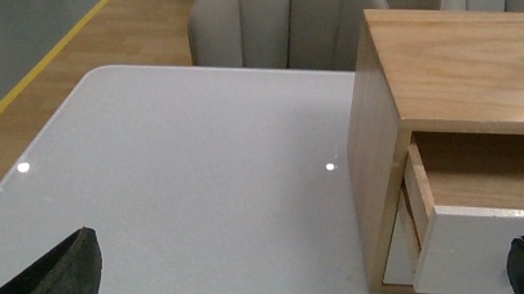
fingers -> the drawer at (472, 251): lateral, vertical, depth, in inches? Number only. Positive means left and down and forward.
[-5.5, 6.8, 7.4]

